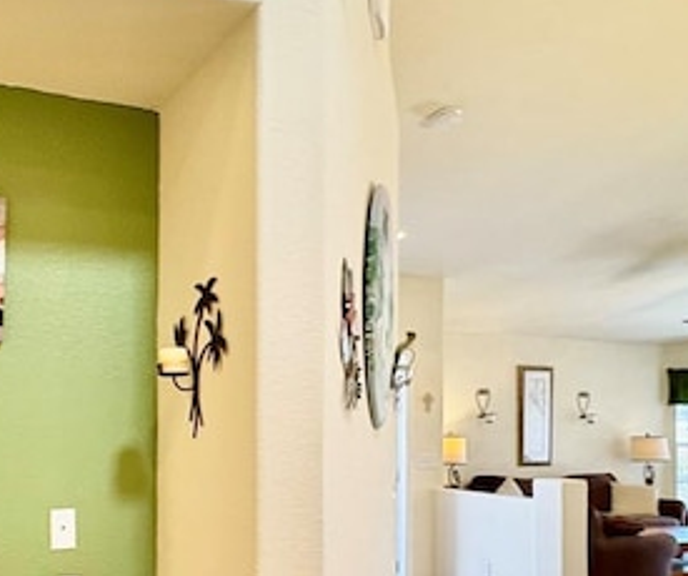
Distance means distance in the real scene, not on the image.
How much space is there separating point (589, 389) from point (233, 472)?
9047mm

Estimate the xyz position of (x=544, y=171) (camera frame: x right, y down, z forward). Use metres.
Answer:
(1.10, -0.64, 4.98)

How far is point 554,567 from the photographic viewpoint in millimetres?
5268

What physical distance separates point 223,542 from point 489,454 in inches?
300

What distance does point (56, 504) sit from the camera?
1.87 metres

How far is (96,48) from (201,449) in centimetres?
103

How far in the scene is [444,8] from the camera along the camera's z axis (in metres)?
3.26

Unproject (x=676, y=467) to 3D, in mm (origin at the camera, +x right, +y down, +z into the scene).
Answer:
(4187, 2454, 10779)

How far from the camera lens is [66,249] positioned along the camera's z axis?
6.61 feet

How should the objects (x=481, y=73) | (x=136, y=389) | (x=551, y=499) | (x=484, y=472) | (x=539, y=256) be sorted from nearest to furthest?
(x=136, y=389)
(x=481, y=73)
(x=551, y=499)
(x=539, y=256)
(x=484, y=472)

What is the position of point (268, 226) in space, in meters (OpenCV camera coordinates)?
(-0.18, -0.13, 1.68)

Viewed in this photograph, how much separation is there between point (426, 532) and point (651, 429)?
17.2 ft

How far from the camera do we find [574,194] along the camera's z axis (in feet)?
17.9

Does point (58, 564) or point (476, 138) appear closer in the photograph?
point (58, 564)

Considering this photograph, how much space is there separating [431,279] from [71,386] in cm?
509

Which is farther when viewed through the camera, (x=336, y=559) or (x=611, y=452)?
(x=611, y=452)

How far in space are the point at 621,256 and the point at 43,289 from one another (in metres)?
5.96

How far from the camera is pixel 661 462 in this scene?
1033 cm

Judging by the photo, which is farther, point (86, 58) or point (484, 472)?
point (484, 472)

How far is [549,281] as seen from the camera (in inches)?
294

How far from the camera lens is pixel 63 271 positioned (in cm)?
200

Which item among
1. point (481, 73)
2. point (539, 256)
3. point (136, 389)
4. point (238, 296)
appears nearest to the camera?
point (238, 296)

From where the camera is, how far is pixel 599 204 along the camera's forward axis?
5708mm
